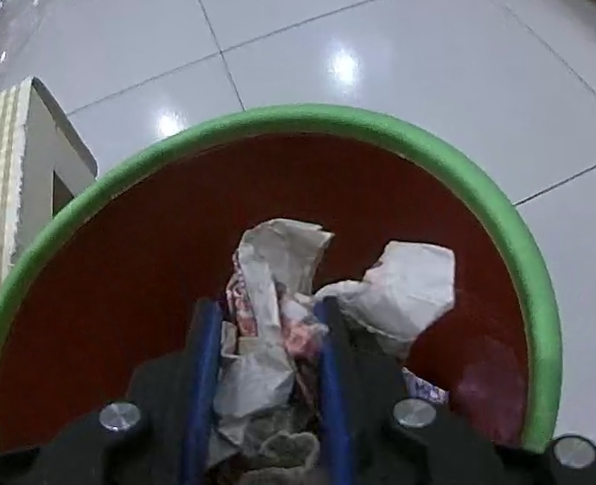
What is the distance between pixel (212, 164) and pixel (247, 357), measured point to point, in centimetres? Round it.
18 cm
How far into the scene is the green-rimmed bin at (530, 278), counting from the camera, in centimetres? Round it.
18 cm
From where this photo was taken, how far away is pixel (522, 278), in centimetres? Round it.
18 cm
